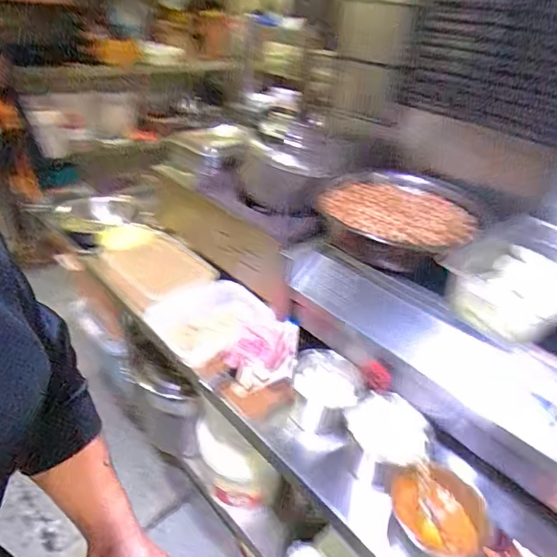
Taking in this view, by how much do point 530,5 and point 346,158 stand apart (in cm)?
80.8

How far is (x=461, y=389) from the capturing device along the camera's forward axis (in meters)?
0.67

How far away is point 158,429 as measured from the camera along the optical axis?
61.95 inches

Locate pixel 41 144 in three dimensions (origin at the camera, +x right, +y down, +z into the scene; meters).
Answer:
(-1.271, -0.721, 2.254)

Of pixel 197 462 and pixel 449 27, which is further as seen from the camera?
pixel 197 462

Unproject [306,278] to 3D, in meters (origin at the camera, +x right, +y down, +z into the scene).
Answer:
(0.059, -0.001, 0.875)

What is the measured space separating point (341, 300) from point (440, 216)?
0.26m

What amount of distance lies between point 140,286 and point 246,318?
27.8 centimetres

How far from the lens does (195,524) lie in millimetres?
1425

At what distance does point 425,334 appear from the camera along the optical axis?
2.355 feet

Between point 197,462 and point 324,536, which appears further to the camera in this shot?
point 197,462

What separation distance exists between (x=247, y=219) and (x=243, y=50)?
157.1cm

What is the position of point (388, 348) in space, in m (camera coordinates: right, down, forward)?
(0.197, 0.126, 0.756)

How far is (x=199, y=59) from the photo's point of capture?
91.08 inches

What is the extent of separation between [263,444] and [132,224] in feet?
2.81

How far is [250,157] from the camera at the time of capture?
1037mm

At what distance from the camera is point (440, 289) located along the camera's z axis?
74.3cm

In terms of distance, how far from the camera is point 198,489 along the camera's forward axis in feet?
4.79

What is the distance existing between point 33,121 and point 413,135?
2087 mm

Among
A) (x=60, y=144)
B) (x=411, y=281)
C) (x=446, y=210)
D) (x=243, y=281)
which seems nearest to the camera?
(x=411, y=281)

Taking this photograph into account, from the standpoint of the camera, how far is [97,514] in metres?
0.46

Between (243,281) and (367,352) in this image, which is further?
(243,281)

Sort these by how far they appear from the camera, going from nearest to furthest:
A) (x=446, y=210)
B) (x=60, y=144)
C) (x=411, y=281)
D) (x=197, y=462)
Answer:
(x=411, y=281)
(x=446, y=210)
(x=197, y=462)
(x=60, y=144)
